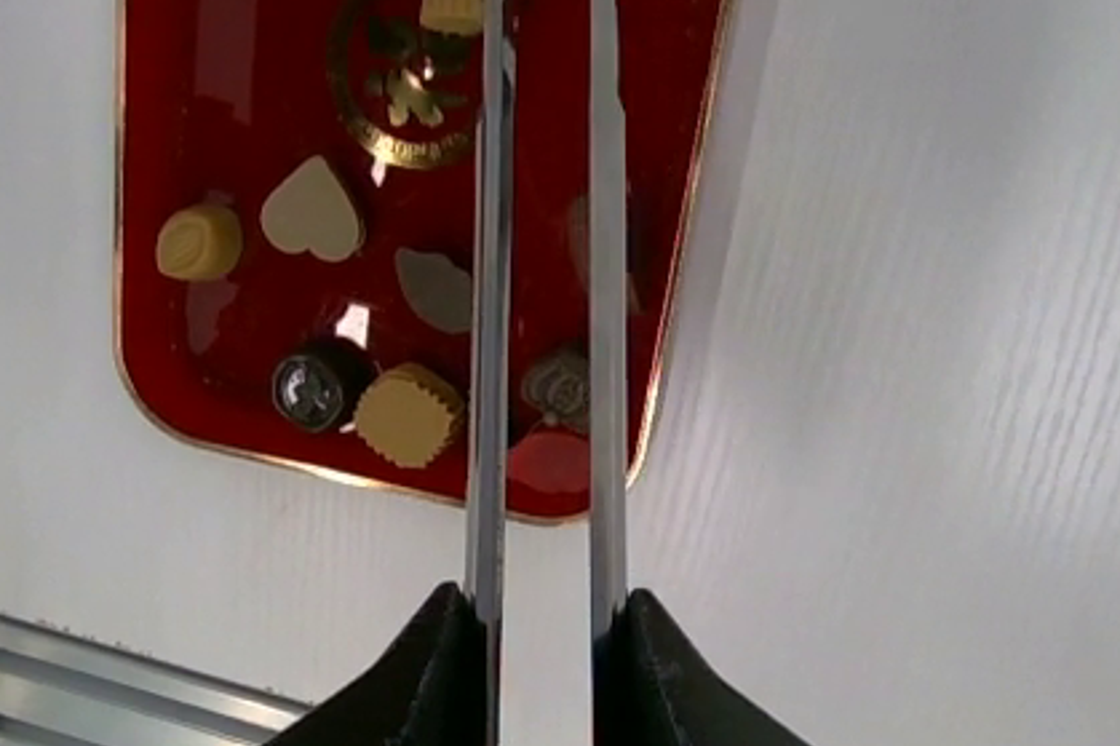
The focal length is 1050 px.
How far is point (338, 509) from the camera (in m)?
0.342
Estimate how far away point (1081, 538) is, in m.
0.293
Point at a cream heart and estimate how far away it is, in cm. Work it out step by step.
Location: (308, 217)
Endpoints: (280, 184), (352, 256)
Apparent size = √((352 - 280)² + (256 - 184)²) = 102 px
Physical size ≈ 2.8 cm
Distance from the camera = focal length · physical size / apparent size = 1050 · 2.8 / 102 = 28.8 cm
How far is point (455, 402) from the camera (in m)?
0.306
